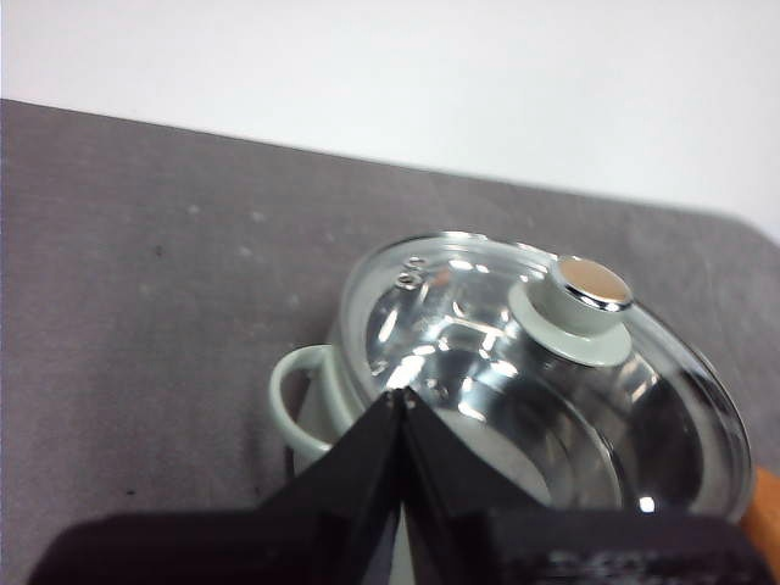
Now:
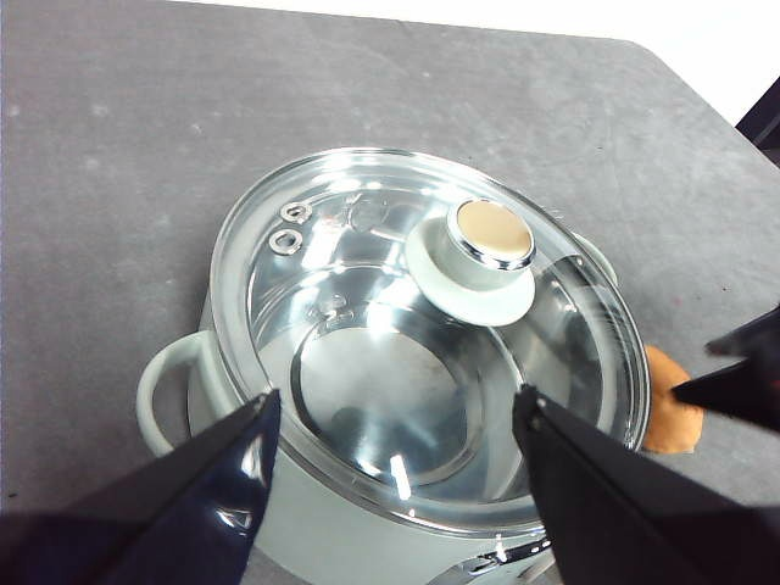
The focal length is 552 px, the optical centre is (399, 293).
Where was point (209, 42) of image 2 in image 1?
[348, 180]
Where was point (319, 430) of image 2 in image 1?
hidden
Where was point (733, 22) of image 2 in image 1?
out of view
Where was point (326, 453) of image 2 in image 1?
hidden
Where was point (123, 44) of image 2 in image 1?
[283, 175]
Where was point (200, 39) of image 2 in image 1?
[342, 178]
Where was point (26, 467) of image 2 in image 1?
[146, 472]
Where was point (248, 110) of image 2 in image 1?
[373, 229]
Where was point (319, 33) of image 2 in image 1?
[439, 183]
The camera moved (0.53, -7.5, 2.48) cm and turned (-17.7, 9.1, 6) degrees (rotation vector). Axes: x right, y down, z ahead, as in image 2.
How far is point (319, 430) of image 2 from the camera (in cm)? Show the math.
In image 1: hidden, so can't triangulate
Depth by eye ≈ 36.3 cm
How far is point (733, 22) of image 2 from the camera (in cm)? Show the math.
In image 1: out of view, so can't triangulate
Depth by eye ≈ 102.9 cm
